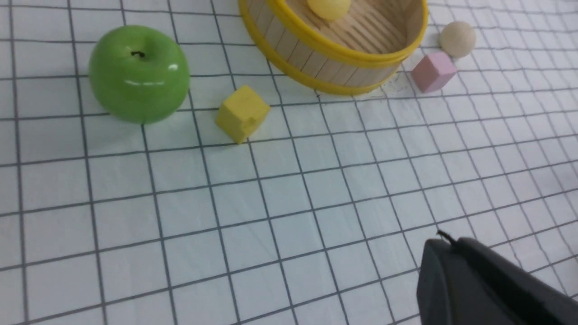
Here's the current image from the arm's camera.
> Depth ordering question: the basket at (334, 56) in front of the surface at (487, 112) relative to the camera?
Yes.
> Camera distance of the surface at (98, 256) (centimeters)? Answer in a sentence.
In this image, the depth of the surface at (98, 256) is roughly 32 cm.
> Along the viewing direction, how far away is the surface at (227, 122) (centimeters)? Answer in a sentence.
The surface at (227, 122) appears at a camera distance of 39 cm.
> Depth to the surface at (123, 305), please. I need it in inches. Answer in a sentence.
In camera coordinates, the surface at (123, 305) has a depth of 12 in.
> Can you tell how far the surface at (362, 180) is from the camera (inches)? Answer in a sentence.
The camera sees the surface at (362, 180) at a depth of 18 in.
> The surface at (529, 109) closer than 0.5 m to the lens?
No.
